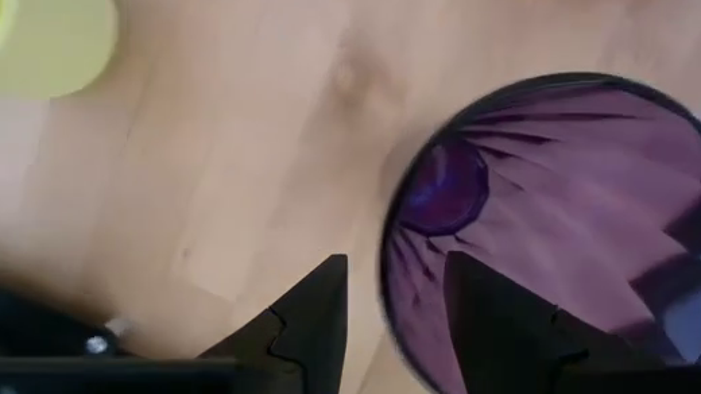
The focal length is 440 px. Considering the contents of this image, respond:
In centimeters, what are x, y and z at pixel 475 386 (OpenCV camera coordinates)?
(2.4, 3.6, 8.2)

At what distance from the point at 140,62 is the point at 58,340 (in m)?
0.160

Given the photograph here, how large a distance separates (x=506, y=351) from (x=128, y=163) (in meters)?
0.238

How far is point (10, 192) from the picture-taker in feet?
0.813

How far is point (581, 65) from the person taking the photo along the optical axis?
244 mm

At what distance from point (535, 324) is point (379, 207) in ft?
0.618

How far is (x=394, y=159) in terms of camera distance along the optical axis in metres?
0.250

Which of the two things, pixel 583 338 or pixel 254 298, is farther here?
pixel 254 298

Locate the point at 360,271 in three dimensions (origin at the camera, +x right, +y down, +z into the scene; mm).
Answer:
(6, 45, 260)

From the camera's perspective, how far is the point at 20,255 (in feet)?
0.834

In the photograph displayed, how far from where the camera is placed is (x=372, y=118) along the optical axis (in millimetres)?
246

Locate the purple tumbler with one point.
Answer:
(558, 220)

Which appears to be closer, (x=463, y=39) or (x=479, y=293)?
(x=479, y=293)

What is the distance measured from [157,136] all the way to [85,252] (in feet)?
0.271

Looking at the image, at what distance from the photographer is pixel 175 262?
25.6 cm

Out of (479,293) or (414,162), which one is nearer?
(479,293)

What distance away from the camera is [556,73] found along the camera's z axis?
243 mm

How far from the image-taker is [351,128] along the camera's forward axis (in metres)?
0.246
